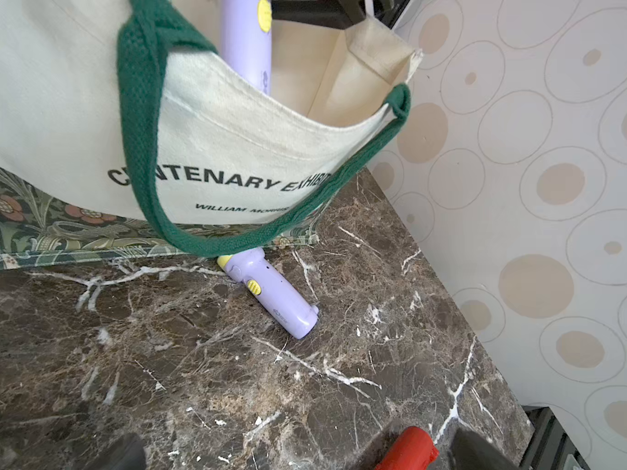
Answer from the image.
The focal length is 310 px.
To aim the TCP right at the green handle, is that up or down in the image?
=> Up
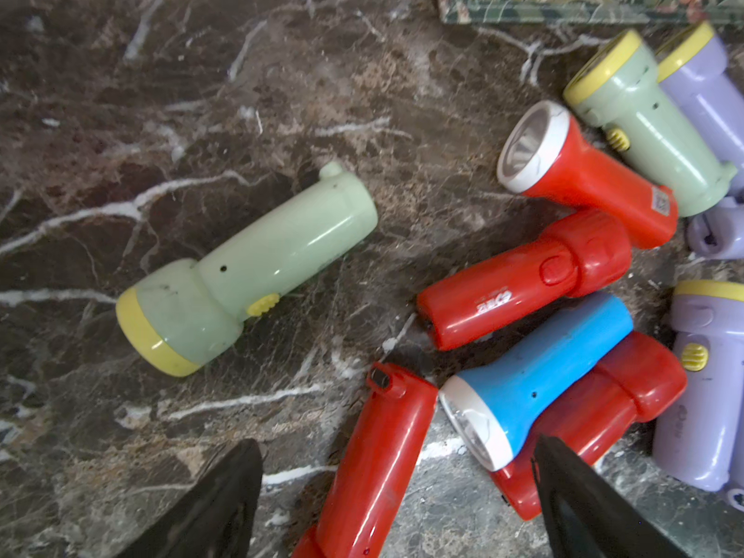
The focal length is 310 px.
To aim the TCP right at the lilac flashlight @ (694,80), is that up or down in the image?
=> Up
